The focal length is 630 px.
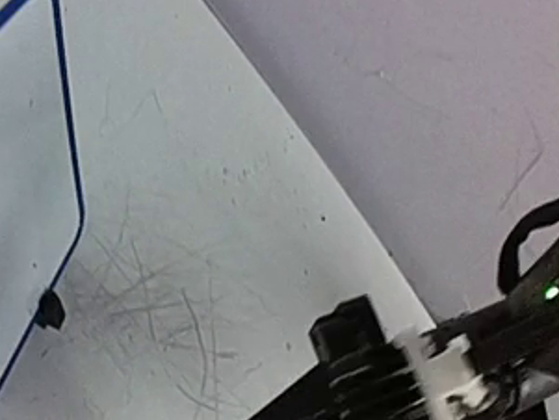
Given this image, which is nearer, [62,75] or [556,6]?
[62,75]

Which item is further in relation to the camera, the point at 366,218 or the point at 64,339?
the point at 366,218

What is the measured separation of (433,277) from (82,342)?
46.0 cm

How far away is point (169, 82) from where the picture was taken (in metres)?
0.630

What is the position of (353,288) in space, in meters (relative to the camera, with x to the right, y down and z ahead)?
(0.081, 0.085, 0.680)

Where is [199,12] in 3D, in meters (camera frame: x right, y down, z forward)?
(-0.091, -0.235, 0.722)

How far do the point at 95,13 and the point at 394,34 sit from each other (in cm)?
32.5

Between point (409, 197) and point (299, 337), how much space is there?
239 mm

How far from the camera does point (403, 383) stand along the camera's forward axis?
0.184m

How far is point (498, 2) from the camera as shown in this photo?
0.615 meters

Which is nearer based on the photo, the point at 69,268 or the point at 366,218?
the point at 69,268

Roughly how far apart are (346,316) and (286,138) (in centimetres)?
46.4

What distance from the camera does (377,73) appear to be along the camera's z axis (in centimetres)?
70.6

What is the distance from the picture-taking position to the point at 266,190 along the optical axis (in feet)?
2.149

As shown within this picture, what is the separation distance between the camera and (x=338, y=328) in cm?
27.1

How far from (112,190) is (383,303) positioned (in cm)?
34.1

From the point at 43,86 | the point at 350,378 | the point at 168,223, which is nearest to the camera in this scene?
the point at 350,378

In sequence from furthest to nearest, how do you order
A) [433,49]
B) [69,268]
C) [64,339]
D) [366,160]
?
[366,160] → [433,49] → [69,268] → [64,339]

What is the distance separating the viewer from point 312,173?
0.723m

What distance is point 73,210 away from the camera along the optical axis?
42.0 cm

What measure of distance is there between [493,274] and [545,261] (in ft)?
1.673

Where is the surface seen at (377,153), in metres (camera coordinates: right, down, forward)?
(0.116, -0.065, 0.738)

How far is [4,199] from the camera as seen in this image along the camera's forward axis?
31.0cm
